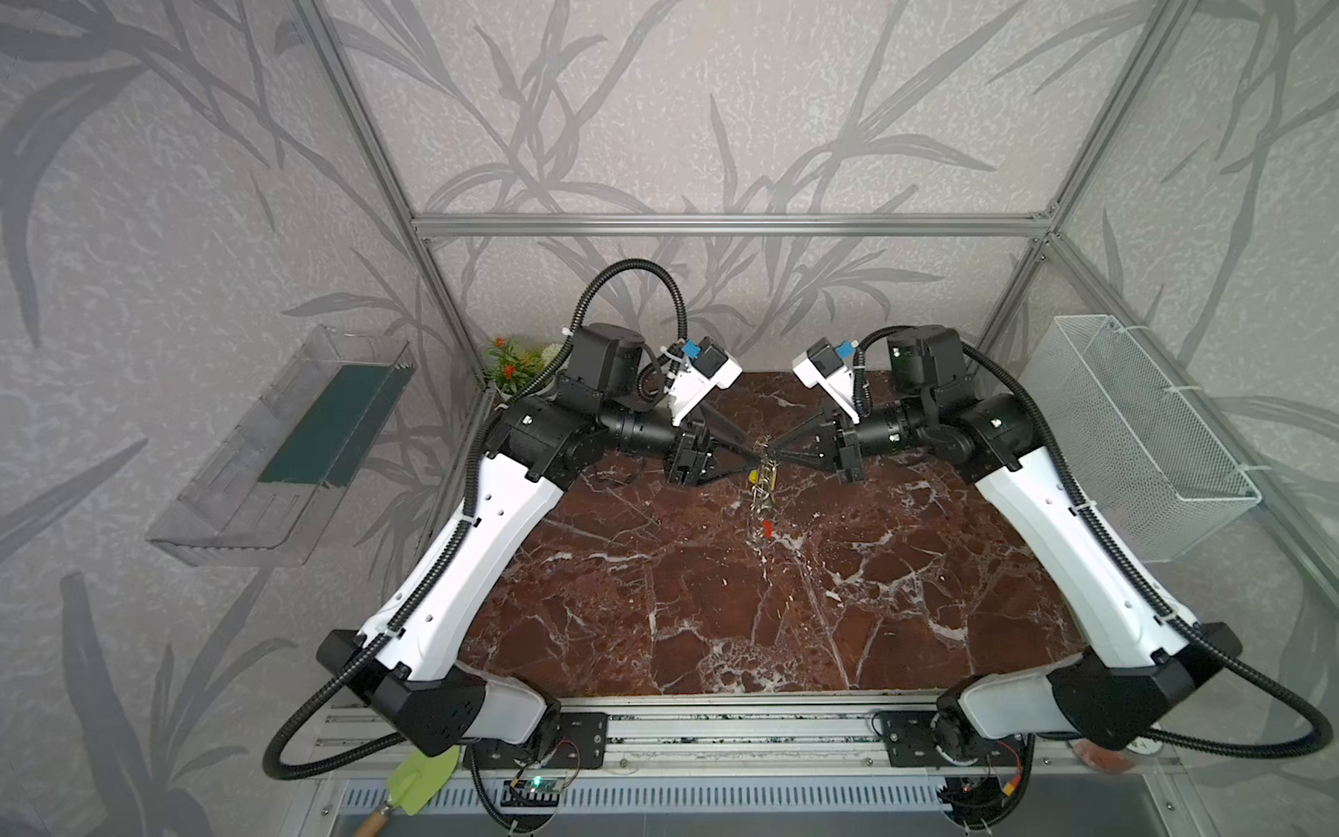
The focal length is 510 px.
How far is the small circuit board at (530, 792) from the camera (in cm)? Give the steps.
Physical size ≈ 7.7 cm
Opposite edges: (502, 792), (558, 792)
Size in the image = 558 − 502 = 56 px
Depth = focal length × physical size ÷ size in the image = 510 × 7.7 ÷ 56 = 70.1 cm
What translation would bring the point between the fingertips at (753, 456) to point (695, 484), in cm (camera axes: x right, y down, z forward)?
-6.5, 2.6, -4.7
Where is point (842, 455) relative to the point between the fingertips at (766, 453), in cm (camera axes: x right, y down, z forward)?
7.3, -0.2, -5.9
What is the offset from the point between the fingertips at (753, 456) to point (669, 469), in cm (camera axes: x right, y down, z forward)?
-9.1, 0.8, -6.1
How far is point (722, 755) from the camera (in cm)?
74.2
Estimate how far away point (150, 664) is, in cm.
53.2
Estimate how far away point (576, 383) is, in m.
0.491
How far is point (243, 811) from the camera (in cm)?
63.5
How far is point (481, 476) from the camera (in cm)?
44.2
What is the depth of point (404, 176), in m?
0.895
